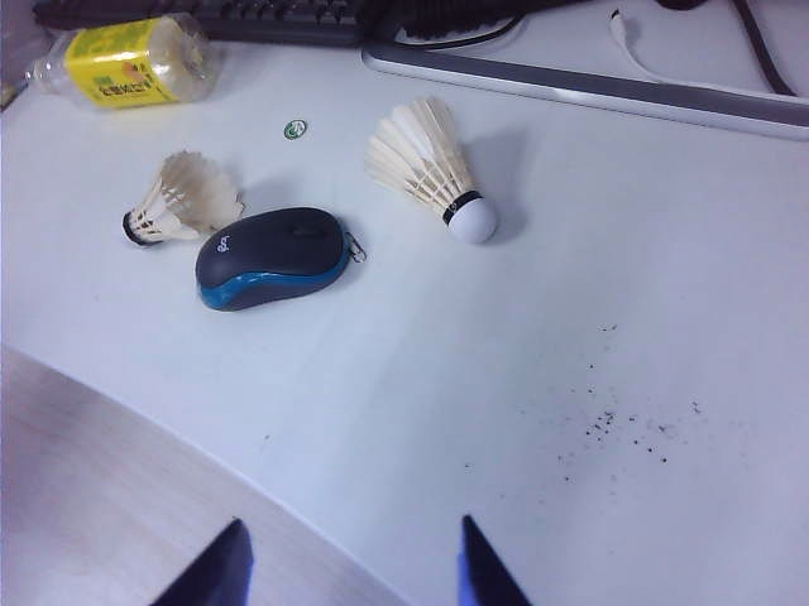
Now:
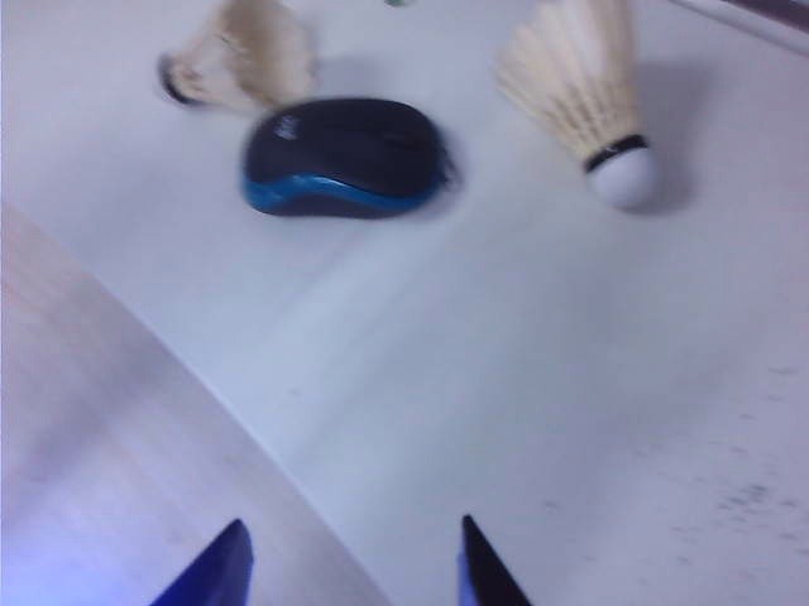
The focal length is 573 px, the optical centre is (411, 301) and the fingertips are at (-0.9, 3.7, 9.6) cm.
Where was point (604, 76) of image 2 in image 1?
[437, 157]
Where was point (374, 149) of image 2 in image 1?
[292, 243]
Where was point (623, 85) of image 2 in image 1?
[452, 160]
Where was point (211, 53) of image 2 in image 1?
[158, 204]
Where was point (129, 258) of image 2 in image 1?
[121, 368]
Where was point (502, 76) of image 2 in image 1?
[370, 172]
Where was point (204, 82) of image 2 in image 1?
[156, 226]
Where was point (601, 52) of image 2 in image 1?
[429, 142]
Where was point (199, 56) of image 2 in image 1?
[150, 208]
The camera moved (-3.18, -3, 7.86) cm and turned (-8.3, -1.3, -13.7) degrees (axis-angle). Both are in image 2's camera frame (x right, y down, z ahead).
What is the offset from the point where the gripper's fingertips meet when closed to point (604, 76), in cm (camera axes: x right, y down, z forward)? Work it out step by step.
Match in image 1: (437, 157)
Lens distortion: small
With the camera's turn undone = (437, 157) rotated by (8.3, 1.3, 13.7) degrees = (497, 78)
Disparity in x = 497 - 604 = -107 px
Pixels from centre = 497 - 411 = 86 px
Depth = (focal length * move right - pixels from centre * move ahead) / disparity = (573 * (-3.18) - 86 * 7.86) / (-107) = (-1822.14 - 675.96) / (-107) = -2498.1 / (-107) = 23.3 cm
Right of the camera = (x - centre x) * depth / focal length = (604 - 411) * 23.3 / 573 = 7.8 cm
Down from the camera = (y - centre y) * depth / focal length = (76 - 301) * 23.3 / 573 = -9.1 cm
Offset = (right, down, depth) - fingertips = (7.8, -9.1, 23.3) - (-0.9, 3.7, 9.6) = (8.7, -12.8, 13.7) cm
If I closed now, would that point be between the fingertips? no
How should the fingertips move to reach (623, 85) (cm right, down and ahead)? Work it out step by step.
Match in image 1: (452, 160)
Lens distortion: small
With the camera's turn undone = (452, 160) rotated by (8.3, 1.3, 13.7) degrees = (511, 85)
Disparity in x = 511 - 623 = -112 px
Pixels from centre = 511 - 411 = 100 px
Depth = (focal length * move right - pixels from centre * move ahead) / disparity = (573 * (-3.18) - 100 * 7.86) / (-112) = (-1822.14 - 786) / (-112) = -2608.14 / (-112) = 23.3 cm
Right of the camera = (x - centre x) * depth / focal length = (623 - 411) * 23.3 / 573 = 8.6 cm
Down from the camera = (y - centre y) * depth / focal length = (85 - 301) * 23.3 / 573 = -8.8 cm
Offset = (right, down, depth) - fingertips = (8.6, -8.8, 23.3) - (-0.9, 3.7, 9.6) = (9.5, -12.5, 13.7) cm
If I closed now, would that point be between the fingertips? no
